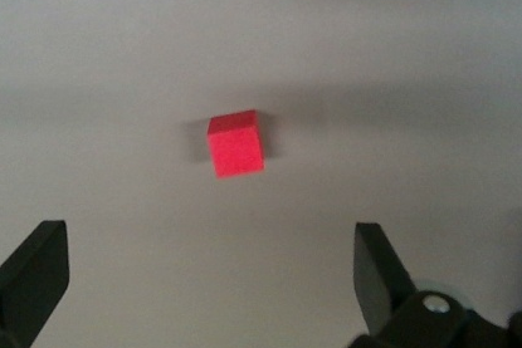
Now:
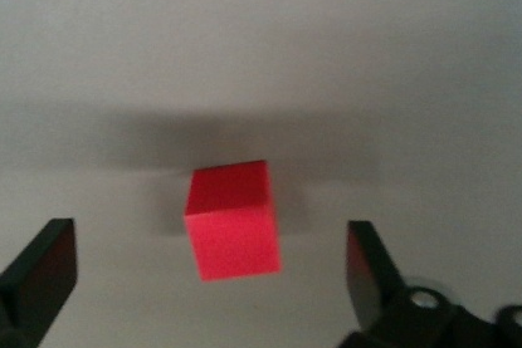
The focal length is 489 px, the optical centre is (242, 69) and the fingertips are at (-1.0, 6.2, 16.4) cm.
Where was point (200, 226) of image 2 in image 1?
[216, 141]
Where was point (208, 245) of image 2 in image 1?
[221, 153]
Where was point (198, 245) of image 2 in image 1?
[215, 153]
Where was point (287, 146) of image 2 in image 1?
[270, 101]
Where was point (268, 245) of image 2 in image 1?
[260, 153]
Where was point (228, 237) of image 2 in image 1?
[237, 149]
